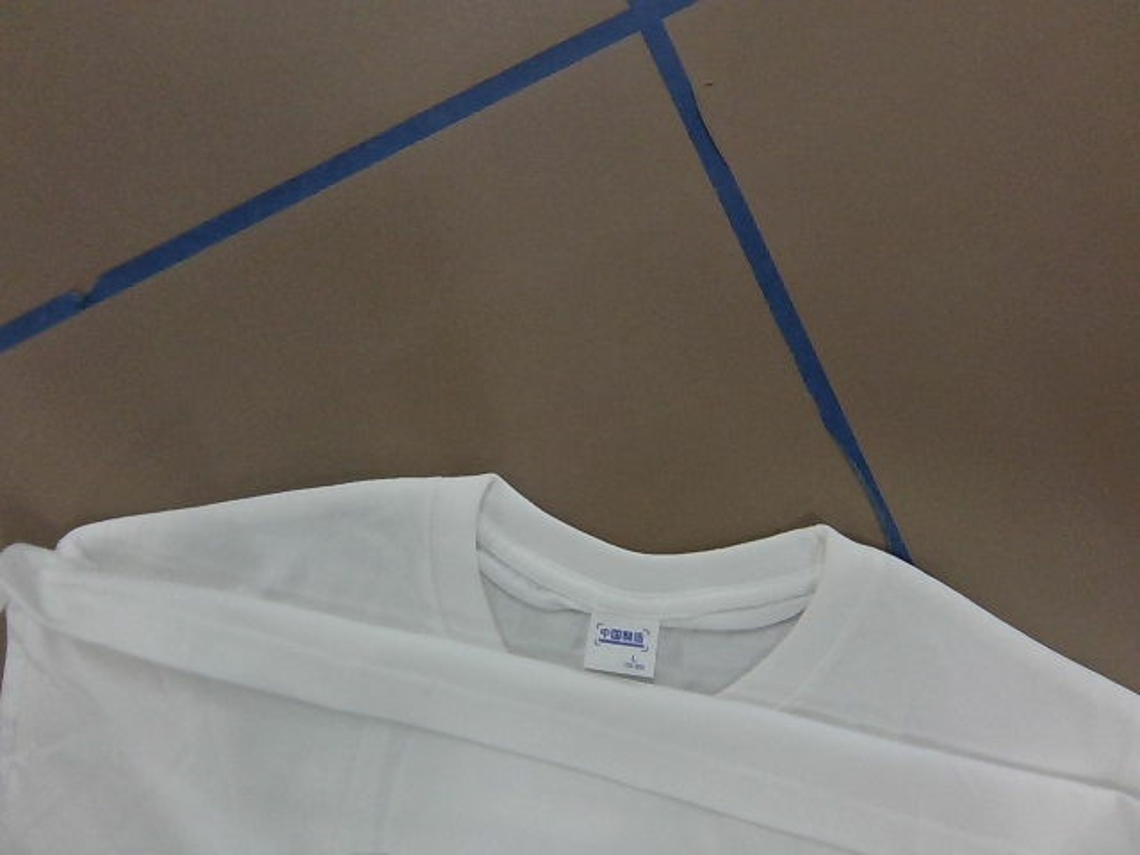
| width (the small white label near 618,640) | 3 centimeters. |
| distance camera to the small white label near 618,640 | 36 centimeters. |
